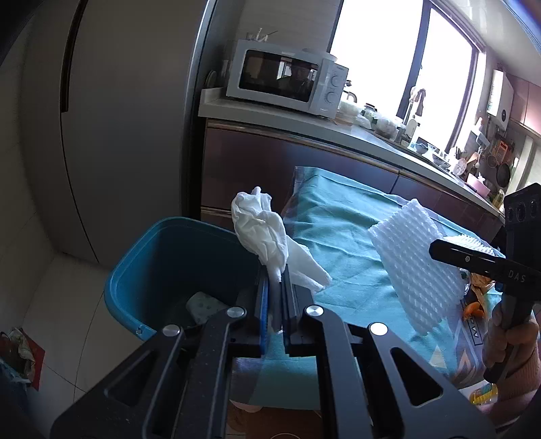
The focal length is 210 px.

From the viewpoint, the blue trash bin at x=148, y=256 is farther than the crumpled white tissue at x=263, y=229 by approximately 147 mm.
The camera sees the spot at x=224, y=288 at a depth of 339 mm.
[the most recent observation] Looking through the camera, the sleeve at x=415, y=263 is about 154 mm away.
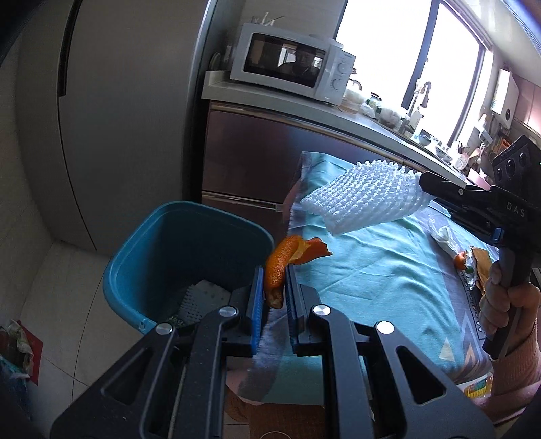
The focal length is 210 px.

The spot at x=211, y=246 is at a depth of 308 mm.
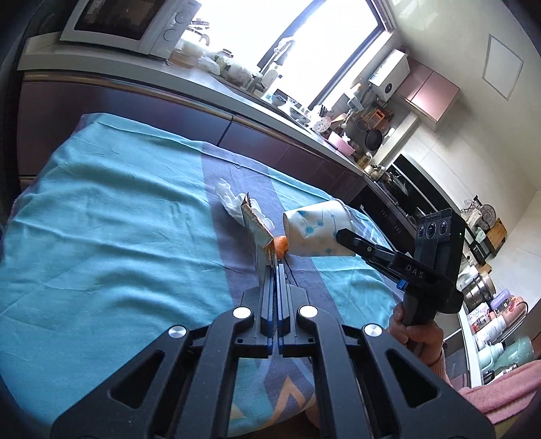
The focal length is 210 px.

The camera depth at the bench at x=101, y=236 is 142 mm.
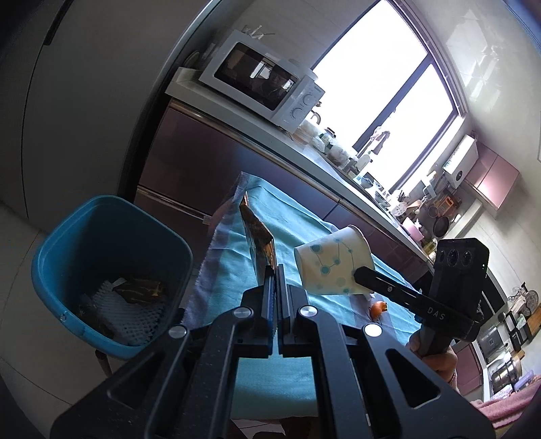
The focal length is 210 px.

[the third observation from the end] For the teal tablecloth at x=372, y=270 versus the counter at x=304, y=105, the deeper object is the counter.
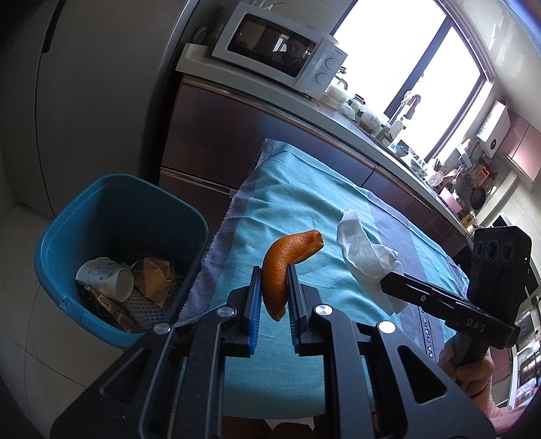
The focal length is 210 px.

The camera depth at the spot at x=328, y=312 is 76 mm.
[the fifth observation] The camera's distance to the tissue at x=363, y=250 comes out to 149 mm.
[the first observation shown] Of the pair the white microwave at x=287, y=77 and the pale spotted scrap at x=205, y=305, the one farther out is the white microwave.
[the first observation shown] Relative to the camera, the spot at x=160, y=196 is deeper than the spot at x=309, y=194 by 209 mm.
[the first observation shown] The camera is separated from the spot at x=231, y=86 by 655 mm.
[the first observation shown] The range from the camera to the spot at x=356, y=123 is 1057 mm.
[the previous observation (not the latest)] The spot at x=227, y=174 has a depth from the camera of 656 mm.
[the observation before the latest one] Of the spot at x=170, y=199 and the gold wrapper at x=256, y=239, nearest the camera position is the gold wrapper at x=256, y=239.
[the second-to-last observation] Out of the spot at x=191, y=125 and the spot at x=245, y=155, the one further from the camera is the spot at x=245, y=155.
